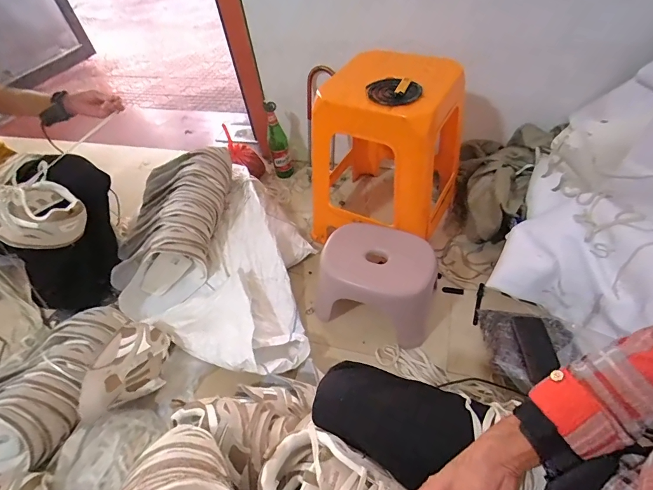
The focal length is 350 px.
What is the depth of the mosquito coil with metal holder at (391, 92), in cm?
78.5
